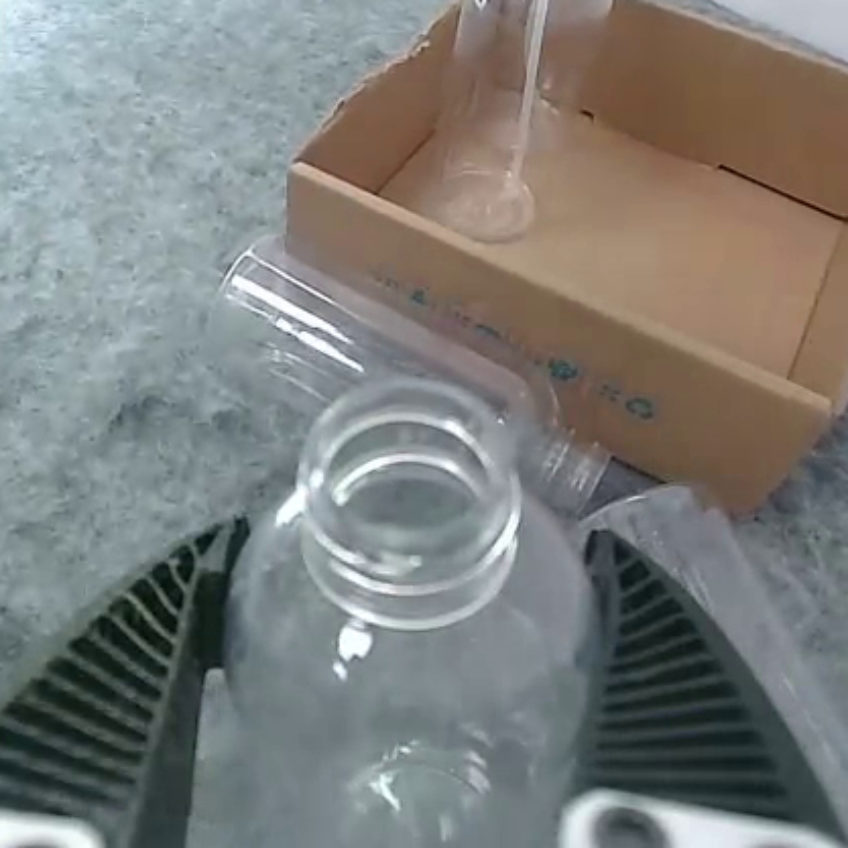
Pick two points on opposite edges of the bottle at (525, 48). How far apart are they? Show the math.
Real size ≈ 4.2 cm
Endpoints: (458, 24), (585, 70)
Size in pixels = sqrt((585 - 458)^2 + (70 - 24)^2) = 135 px
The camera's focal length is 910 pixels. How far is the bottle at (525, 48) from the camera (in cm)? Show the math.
Depth = focal length * real size / size in pixels = 910 * 4.2 / 135 = 28.3 cm
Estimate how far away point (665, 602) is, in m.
0.105
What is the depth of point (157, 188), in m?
0.333
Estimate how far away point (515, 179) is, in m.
0.338
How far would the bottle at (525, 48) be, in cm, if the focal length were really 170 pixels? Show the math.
Depth = focal length * real size / size in pixels = 170 * 4.2 / 135 = 5.3 cm
